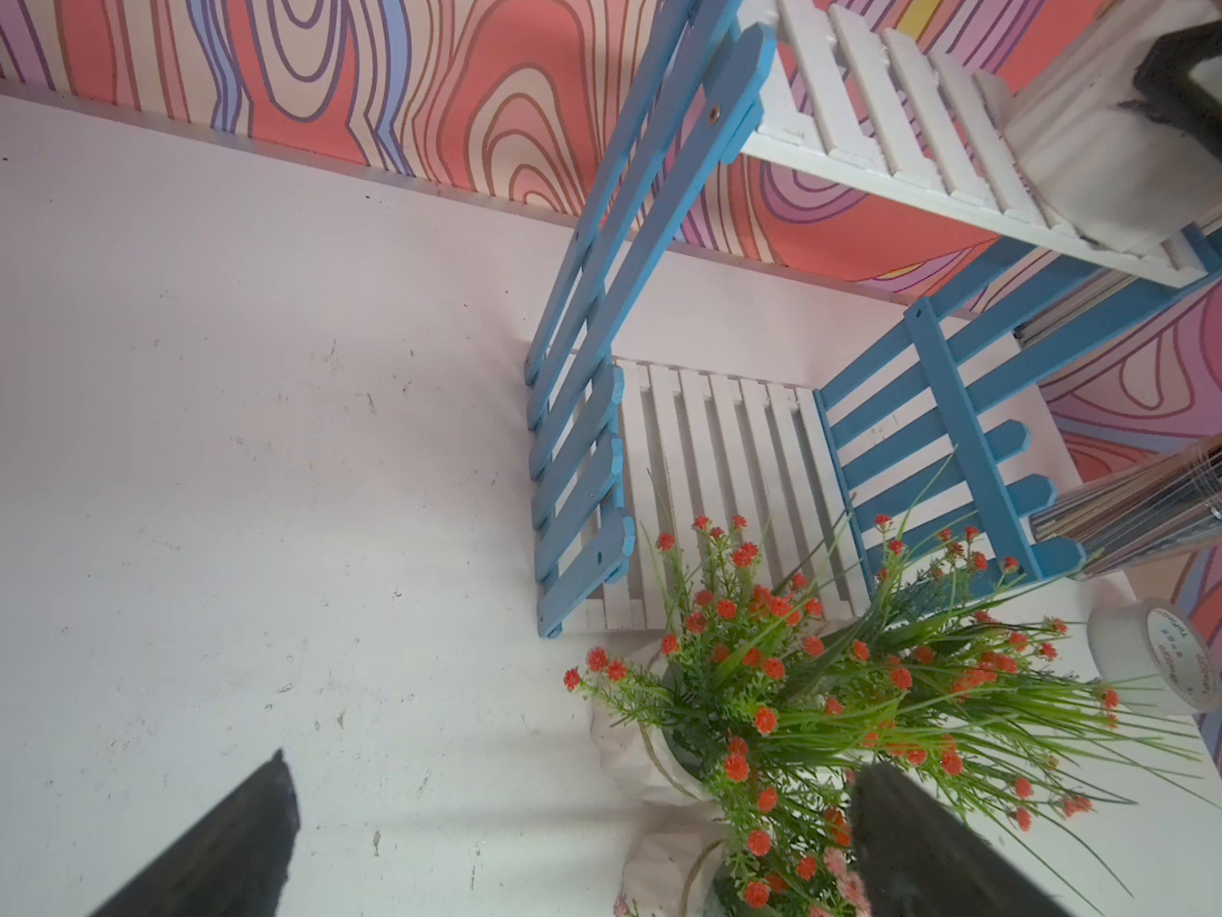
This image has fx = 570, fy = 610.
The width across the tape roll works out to 11.3 centimeters.
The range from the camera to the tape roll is 51.5 centimeters.
